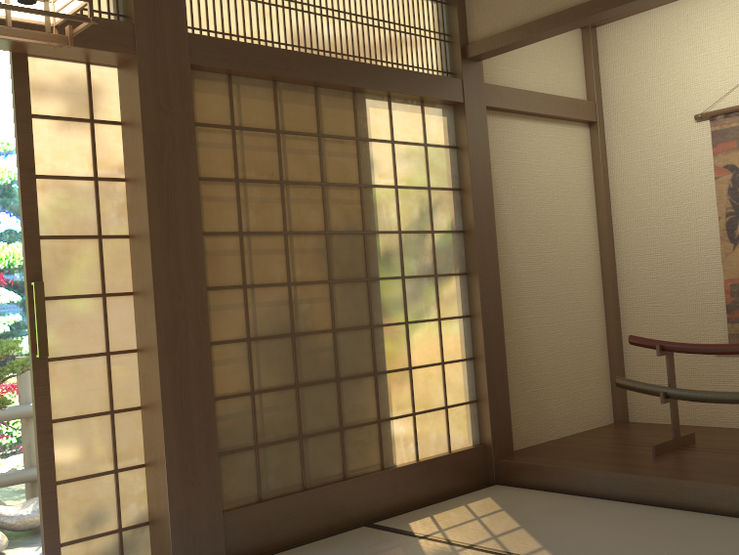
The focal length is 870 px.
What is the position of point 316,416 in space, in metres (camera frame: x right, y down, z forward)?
(-0.26, 0.69, 4.31)

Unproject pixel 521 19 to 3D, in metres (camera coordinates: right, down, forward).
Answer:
(0.85, -1.44, 4.80)

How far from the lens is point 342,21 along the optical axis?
4.60 m

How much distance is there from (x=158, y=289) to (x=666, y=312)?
11.4ft

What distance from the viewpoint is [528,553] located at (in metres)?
3.61

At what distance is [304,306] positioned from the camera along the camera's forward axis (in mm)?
4306

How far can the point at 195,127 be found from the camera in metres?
3.98

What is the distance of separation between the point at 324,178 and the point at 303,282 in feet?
1.84

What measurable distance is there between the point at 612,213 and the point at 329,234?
2.45m

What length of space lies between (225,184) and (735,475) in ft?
9.22

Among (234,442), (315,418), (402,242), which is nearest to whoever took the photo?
(234,442)

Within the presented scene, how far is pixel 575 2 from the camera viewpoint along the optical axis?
14.8 feet

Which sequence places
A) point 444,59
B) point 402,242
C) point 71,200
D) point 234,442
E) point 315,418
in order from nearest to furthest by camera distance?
point 71,200, point 234,442, point 315,418, point 402,242, point 444,59

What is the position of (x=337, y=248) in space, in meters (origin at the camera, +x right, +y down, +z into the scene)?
(-0.16, -0.15, 4.47)

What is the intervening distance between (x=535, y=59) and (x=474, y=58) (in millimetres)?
759

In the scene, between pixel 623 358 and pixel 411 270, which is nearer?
pixel 411 270

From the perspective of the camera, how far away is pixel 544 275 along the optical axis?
5546 mm

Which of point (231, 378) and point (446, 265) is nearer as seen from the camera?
point (231, 378)

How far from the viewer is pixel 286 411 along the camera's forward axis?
13.8 ft

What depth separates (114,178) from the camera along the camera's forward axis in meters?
3.82

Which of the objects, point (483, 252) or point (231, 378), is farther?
point (483, 252)

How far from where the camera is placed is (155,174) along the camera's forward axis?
12.2ft

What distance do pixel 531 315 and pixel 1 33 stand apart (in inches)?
156
